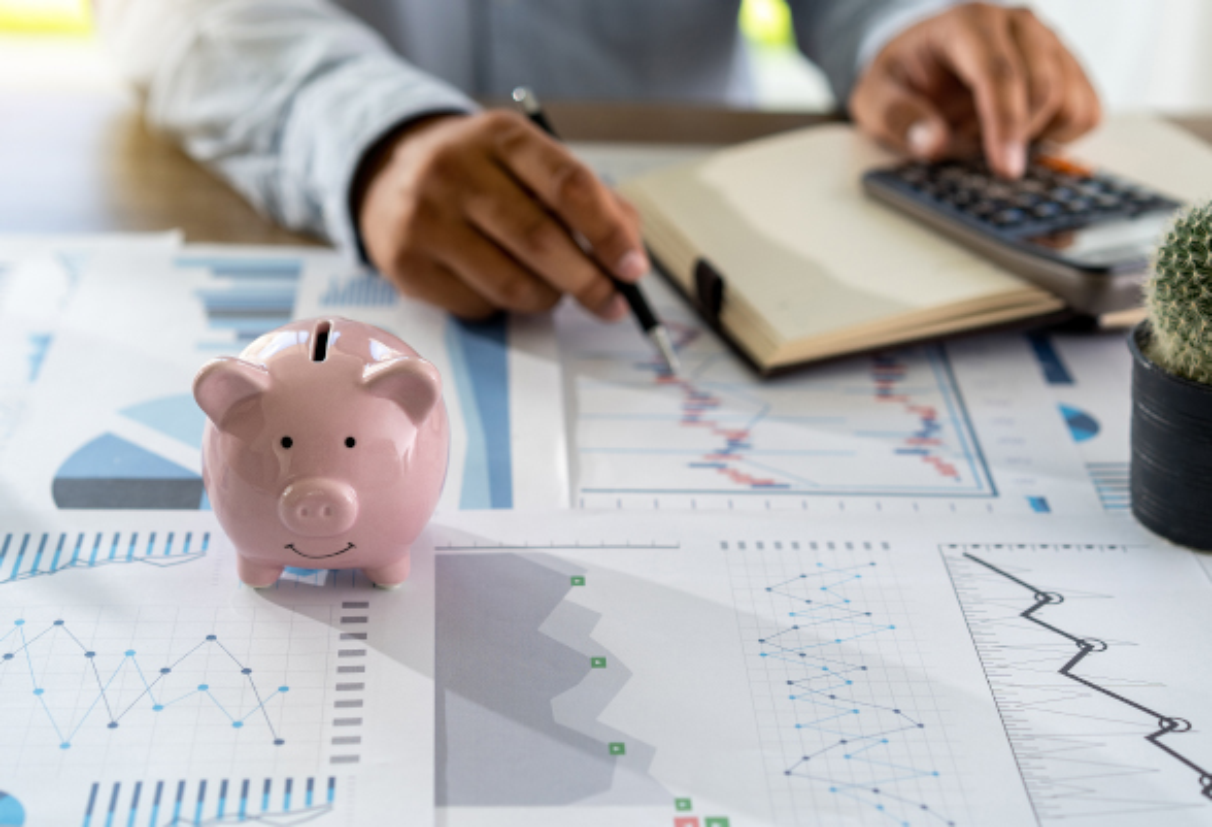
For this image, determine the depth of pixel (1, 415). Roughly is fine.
about 65 cm
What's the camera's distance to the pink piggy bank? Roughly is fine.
about 55 cm
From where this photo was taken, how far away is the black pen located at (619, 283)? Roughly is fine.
about 72 cm
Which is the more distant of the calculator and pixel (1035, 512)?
the calculator
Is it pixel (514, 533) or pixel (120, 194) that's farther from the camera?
pixel (120, 194)
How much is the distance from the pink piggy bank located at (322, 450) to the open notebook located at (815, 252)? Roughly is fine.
about 29 cm
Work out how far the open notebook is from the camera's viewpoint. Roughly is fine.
about 75 cm
